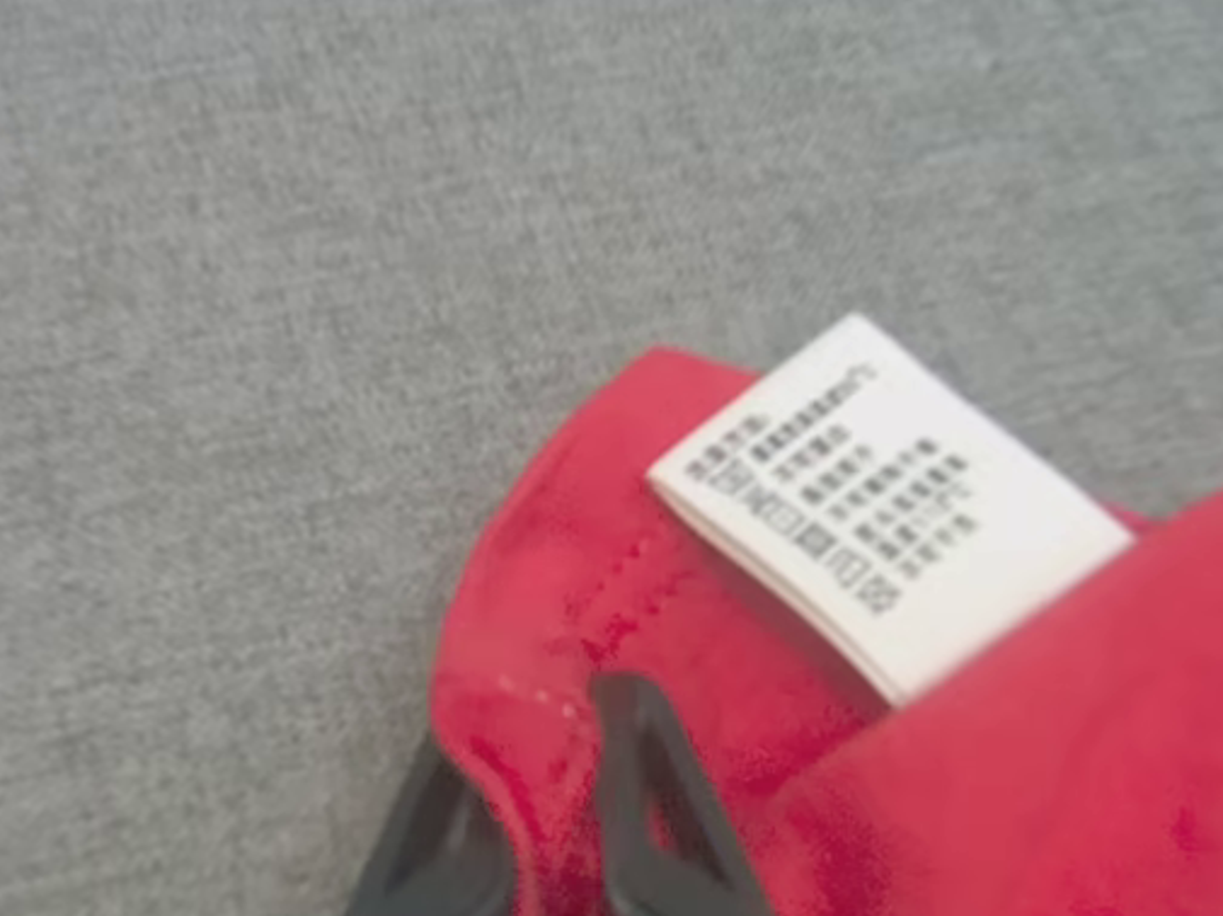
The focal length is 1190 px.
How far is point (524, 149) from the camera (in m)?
0.126
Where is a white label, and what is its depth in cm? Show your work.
Position in the image: (885, 505)
Opposite edges: (751, 388), (1016, 622)
Apparent size = √((1016 - 751)² + (622 - 388)²) = 354 px
Actual size ≈ 3.1 cm
Distance = focal length × actual size / apparent size = 1190 × 3.1 / 354 = 10.4 cm
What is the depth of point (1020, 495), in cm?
10.6
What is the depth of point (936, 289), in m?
0.123
